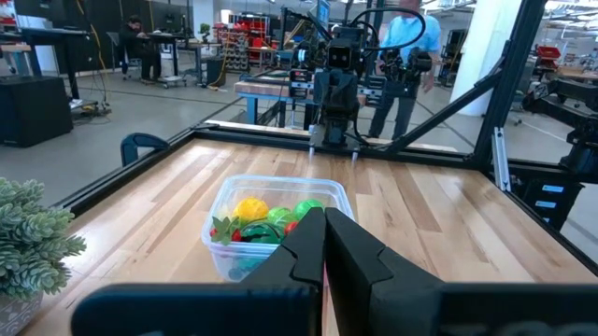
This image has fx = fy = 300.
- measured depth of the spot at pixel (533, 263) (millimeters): 417
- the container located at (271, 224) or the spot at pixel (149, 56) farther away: spot at pixel (149, 56)
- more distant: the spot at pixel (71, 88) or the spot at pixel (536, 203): spot at pixel (71, 88)
